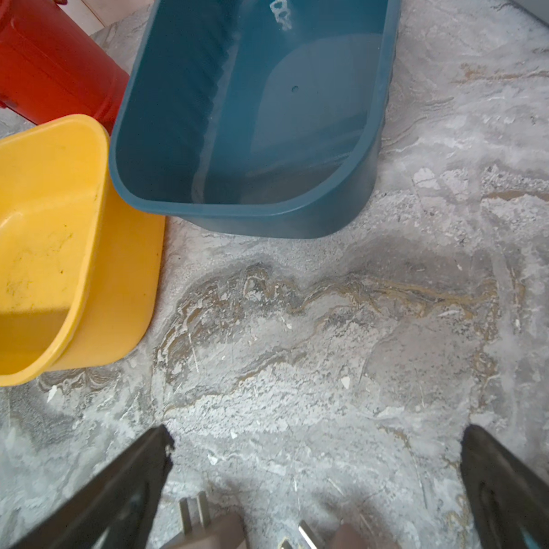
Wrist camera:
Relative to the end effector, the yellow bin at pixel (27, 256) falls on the left.
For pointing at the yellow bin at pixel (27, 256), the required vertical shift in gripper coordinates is down.
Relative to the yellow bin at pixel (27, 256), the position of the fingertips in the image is lower.
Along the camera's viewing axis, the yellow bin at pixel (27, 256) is 296 millimetres out.
